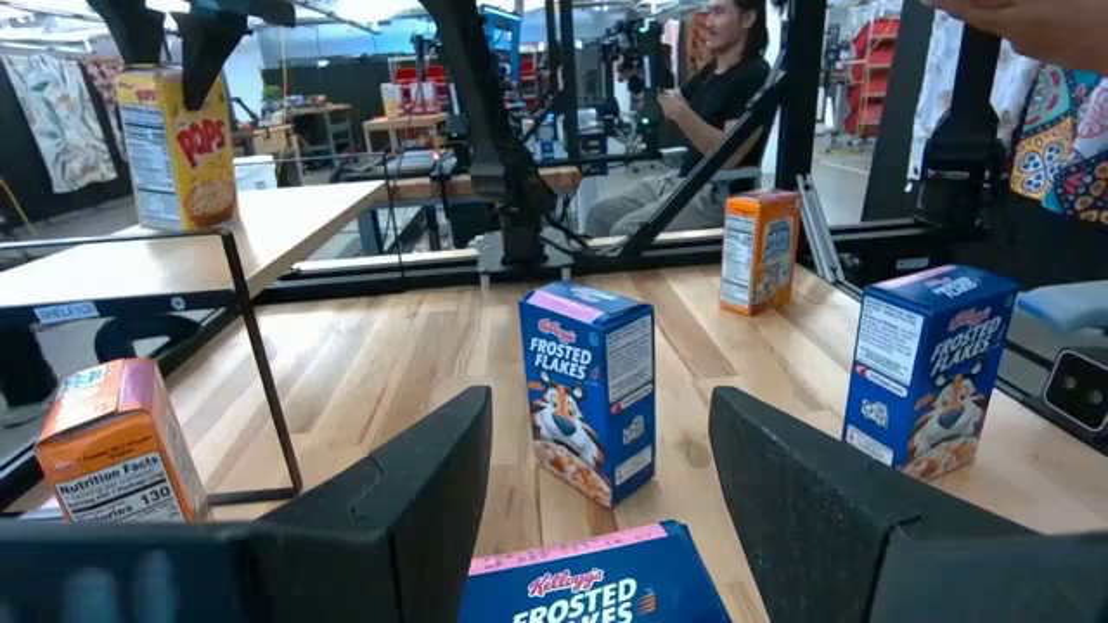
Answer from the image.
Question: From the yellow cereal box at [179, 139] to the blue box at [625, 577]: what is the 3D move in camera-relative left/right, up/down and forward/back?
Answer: 32.5cm to the right, 20.8cm down and 31.4cm back

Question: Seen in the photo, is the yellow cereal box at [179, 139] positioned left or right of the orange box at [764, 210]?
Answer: Left

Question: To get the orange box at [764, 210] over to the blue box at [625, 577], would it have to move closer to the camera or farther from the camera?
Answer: Closer

